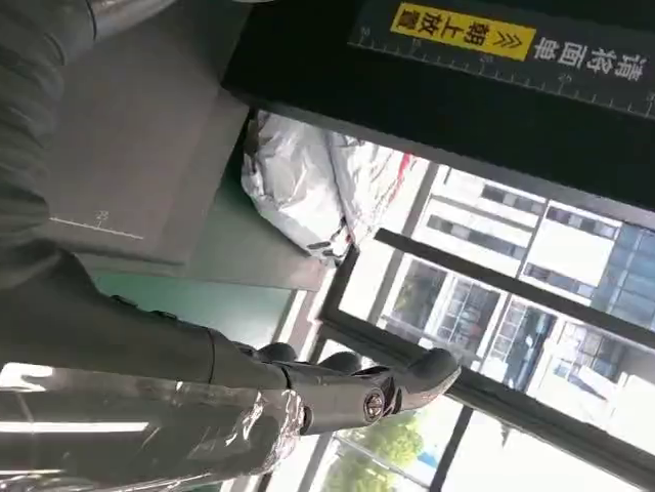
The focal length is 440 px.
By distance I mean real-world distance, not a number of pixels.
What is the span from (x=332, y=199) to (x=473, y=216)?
7.343 ft

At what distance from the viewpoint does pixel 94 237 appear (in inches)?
11.99

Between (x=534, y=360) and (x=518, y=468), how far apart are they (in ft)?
1.716

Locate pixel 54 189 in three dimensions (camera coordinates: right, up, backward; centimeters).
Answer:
(-16.0, 3.3, -26.6)

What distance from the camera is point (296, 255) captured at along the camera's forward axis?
0.634 meters

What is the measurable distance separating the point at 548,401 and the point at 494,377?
10.52 inches

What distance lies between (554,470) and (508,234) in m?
1.225

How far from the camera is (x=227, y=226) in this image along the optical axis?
0.452 meters

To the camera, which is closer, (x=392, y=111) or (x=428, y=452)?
(x=392, y=111)

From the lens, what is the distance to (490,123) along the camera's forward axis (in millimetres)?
277

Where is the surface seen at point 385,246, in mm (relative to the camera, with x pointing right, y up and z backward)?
(340, -3, -2572)

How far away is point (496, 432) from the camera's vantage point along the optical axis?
2.081 metres

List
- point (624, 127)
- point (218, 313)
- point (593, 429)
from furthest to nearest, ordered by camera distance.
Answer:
point (593, 429) → point (218, 313) → point (624, 127)

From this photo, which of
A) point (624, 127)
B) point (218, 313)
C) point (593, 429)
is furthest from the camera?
point (593, 429)

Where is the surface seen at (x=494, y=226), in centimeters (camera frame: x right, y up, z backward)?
(97.6, 11.6, -253.4)

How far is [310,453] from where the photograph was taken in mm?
2357

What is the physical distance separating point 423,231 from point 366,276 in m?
0.466

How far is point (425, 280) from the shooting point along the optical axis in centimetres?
247.7

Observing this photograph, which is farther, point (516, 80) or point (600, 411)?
point (600, 411)

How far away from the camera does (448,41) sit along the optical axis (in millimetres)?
292

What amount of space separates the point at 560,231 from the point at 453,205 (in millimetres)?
610

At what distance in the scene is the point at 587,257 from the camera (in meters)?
2.348

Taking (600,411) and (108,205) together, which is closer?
(108,205)
